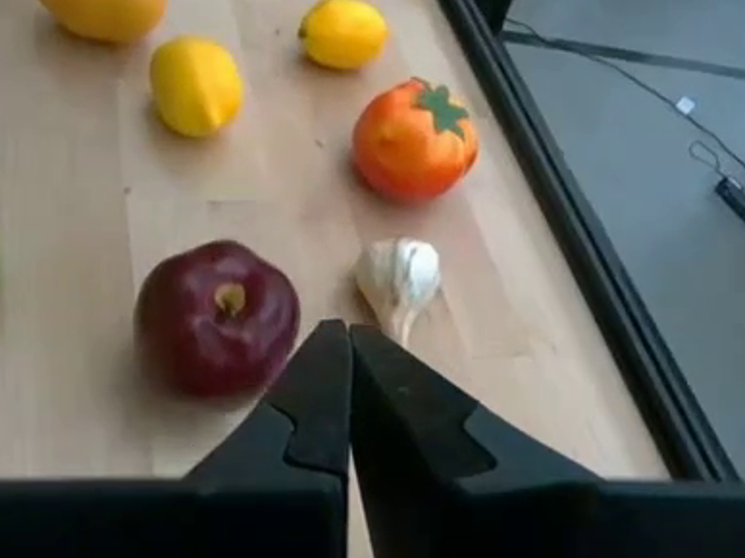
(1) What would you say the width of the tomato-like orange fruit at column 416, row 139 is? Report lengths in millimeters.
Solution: Approx. 76 millimetres
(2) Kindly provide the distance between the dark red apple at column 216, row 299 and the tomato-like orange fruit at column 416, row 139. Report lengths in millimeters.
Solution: Approx. 186 millimetres
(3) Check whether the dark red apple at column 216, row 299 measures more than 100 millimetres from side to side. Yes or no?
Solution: No
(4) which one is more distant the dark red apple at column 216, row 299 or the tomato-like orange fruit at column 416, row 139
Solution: The tomato-like orange fruit
